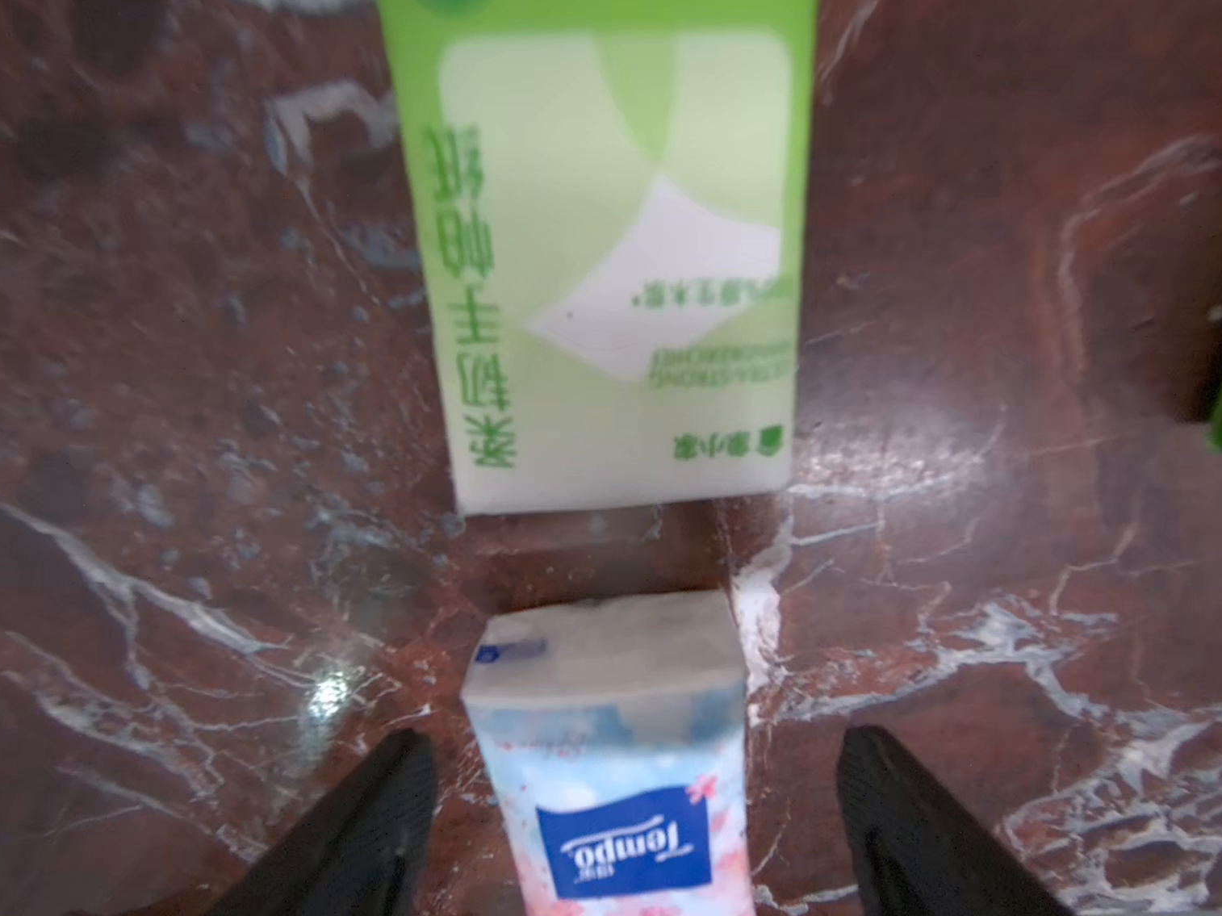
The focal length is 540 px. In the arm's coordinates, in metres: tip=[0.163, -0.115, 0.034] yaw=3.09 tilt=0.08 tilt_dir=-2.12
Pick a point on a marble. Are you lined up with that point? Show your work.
Marble: pixel (115, 388)
Going straight down, the gripper lands at: (633, 724)
Offset right in the picture ≈ -0.095 m
Offset up in the picture ≈ 0.054 m
Picture right, in the arm's axes = (cos(yaw), sin(yaw)) = (cos(3.09), sin(3.09)) = (-0.999, 0.052)
Picture up, in the arm's axes = (-sin(yaw), cos(yaw)) = (-0.052, -0.999)
Move = offset right × picture right + offset up × picture up = -0.095 × (-0.999, 0.052) + 0.054 × (-0.052, -0.999) = (0.092, -0.059) m
Target = tip + move = (0.163, -0.115) + (0.092, -0.059) = (0.255, -0.174) m
Length of the move = √(0.092² + (-0.059)²) = 0.109 m
Lined up (within 0.02 m)? 0.109 ≥ 0.02, so no
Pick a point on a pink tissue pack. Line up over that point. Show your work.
Pink tissue pack: pixel (611, 771)
Going straight down, the gripper lands at: (633, 724)
Offset right in the picture ≈ -0.004 m
Offset up in the picture ≈ -0.010 m
Picture right, in the arm's axes = (cos(yaw), sin(yaw)) = (cos(3.09), sin(3.09)) = (-0.999, 0.052)
Picture up, in the arm's axes = (-sin(yaw), cos(yaw)) = (-0.052, -0.999)
Move = offset right × picture right + offset up × picture up = -0.004 × (-0.999, 0.052) + (-0.010) × (-0.052, -0.999) = (0.005, 0.010) m
Target = tip + move = (0.163, -0.115) + (0.005, 0.010) = (0.168, -0.105) m
Length of the move = √(0.005² + 0.010²) = 0.011 m
Lined up before moving (within 0.02 m)? 0.011 < 0.02, so yes
